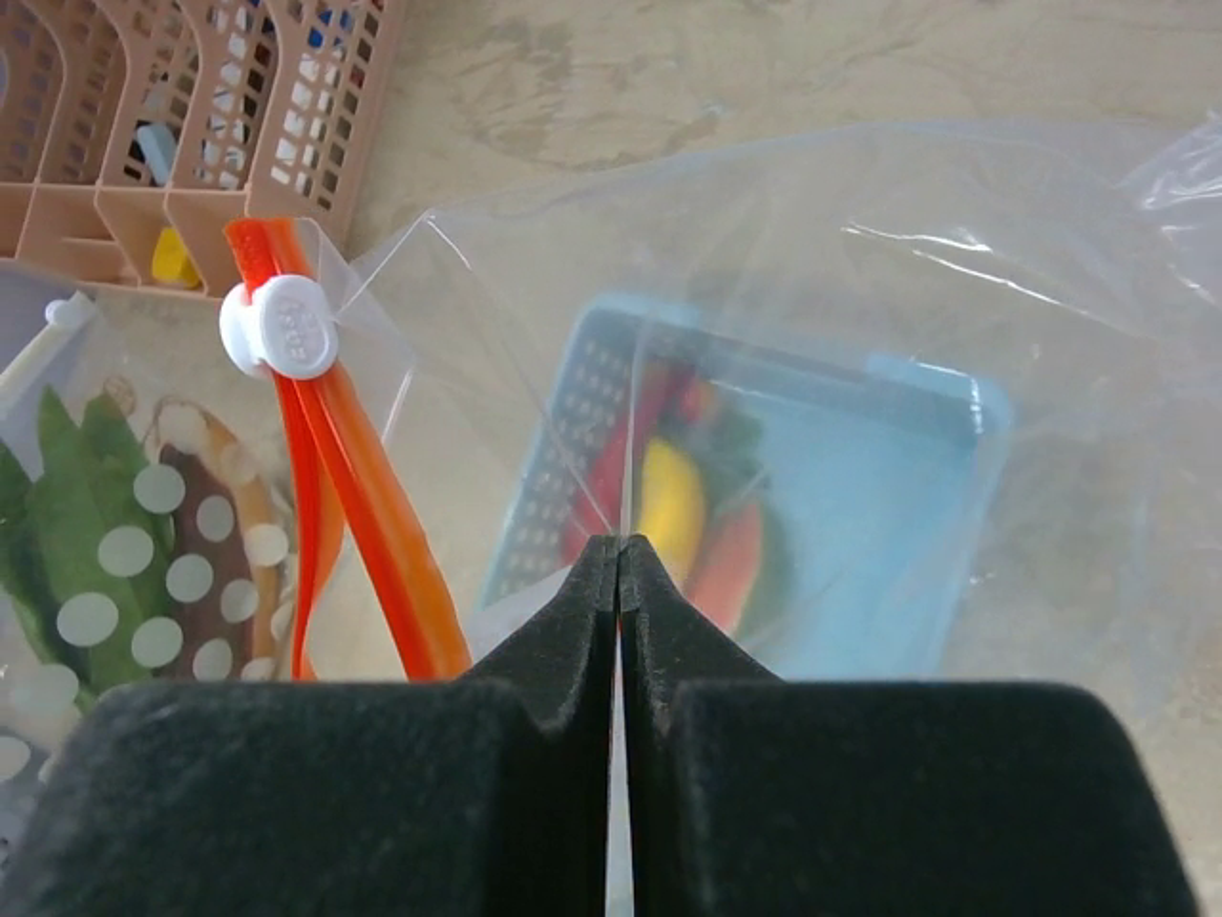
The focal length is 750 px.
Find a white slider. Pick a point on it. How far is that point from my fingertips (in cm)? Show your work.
Where the fingertips would meet: pixel (618, 548), depth ≈ 15.0 cm
White slider: pixel (277, 329), depth ≈ 11.5 cm
Ahead = object depth - fingertip depth = 11.5 - 15.0 = -3.5 cm
Right of the fingertips ≈ -5.2 cm
Down from the fingertips ≈ -3.7 cm
Straight-line distance = √(ahead² + right² + down²) = √((-3.5)² + (-5.2)² + (-3.7)²) = 7.3 cm
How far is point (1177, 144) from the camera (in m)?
0.36
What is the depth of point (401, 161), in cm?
55.7
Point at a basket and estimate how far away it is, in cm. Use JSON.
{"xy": [205, 71], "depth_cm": 52.5}
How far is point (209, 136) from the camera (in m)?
0.54
